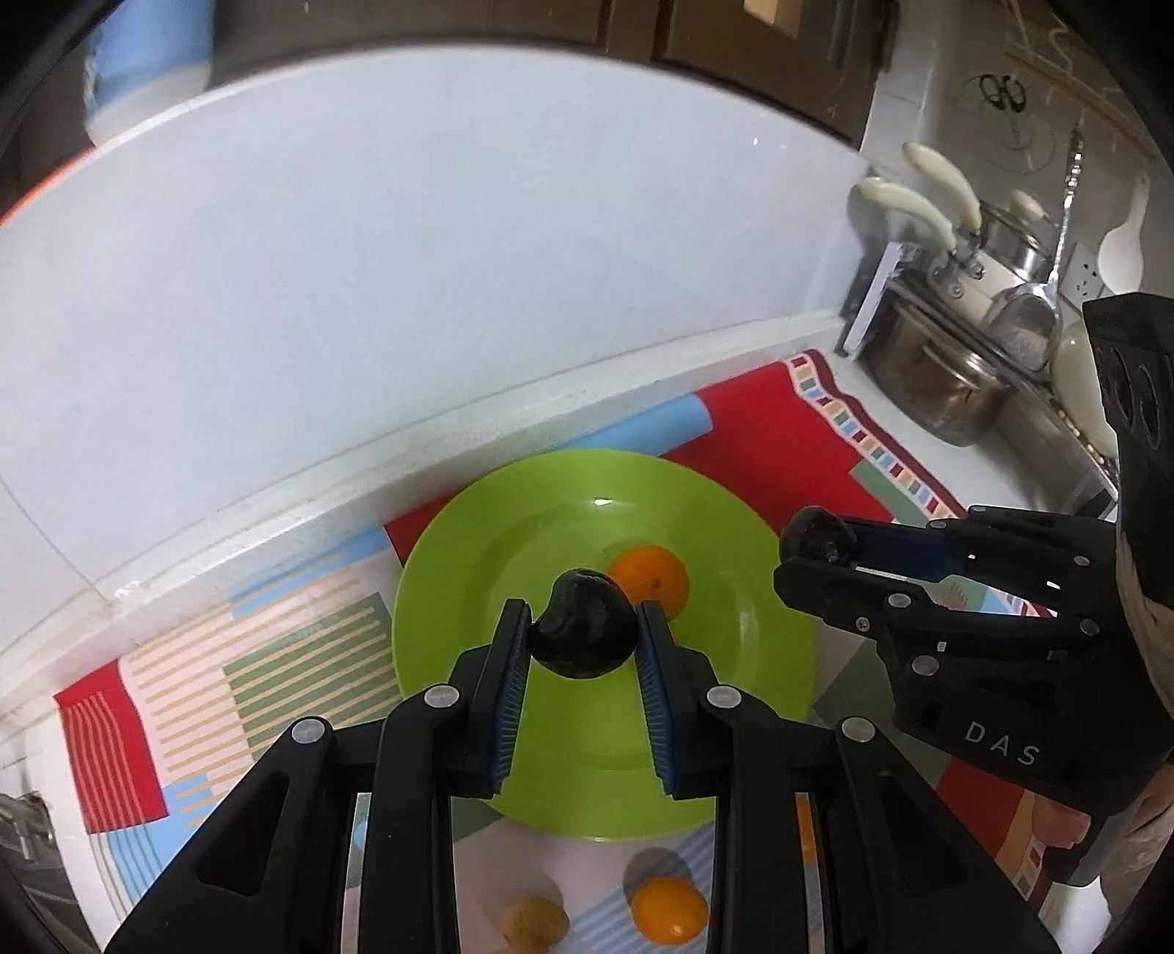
Consider two claims. First: the orange at (654, 580) is farther from the lens than the dark round fruit at (584, 637). Second: the dark round fruit at (584, 637) is farther from the lens than the orange at (654, 580). Which one is wrong, the second claim or the first claim? Answer: the second claim
If the orange at (654, 580) were moved to exactly where the dark round fruit at (584, 637) is, would it look smaller in the photo? Answer: no
